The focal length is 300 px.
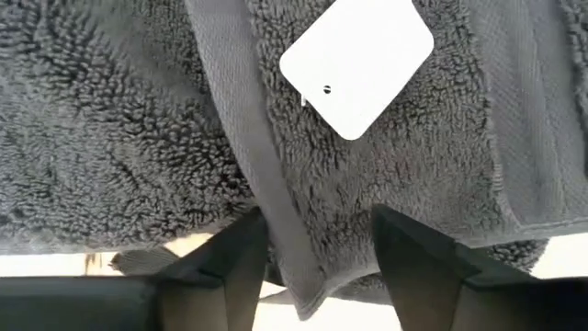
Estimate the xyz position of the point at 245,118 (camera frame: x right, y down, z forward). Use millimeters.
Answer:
(-21, -20, 121)

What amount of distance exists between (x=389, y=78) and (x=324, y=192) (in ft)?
0.176

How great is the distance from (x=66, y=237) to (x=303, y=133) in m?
0.109

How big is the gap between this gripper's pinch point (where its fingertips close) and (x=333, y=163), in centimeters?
3.0

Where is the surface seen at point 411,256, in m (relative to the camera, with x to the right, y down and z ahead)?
(0.030, 0.023, 0.078)

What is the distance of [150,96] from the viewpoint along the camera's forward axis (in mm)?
120

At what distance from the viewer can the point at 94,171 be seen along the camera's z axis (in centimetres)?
12.2

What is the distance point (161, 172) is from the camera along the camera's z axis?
0.405 ft

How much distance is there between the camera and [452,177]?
5.37 inches

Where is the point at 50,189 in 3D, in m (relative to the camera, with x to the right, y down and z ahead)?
(-0.102, 0.009, 0.122)

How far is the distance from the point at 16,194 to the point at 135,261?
0.054 meters

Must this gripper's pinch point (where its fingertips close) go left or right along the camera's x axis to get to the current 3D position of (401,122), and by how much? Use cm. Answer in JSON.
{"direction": "right", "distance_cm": 3.6}

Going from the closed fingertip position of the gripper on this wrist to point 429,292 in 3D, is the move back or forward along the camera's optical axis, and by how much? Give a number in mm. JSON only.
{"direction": "back", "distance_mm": 40}

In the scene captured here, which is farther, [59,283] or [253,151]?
[253,151]

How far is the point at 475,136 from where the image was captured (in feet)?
0.441

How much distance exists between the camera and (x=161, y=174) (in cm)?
12.3

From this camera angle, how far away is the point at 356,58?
115 millimetres

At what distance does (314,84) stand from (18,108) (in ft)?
0.381

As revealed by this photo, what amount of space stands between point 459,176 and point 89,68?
16.4 centimetres

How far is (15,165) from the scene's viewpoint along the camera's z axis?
0.392 ft

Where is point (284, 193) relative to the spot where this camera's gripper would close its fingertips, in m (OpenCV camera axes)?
(-0.015, -0.008, 0.018)

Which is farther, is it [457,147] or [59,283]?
[457,147]

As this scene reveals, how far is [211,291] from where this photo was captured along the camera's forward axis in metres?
0.050

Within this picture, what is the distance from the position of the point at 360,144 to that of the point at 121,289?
11.0 centimetres
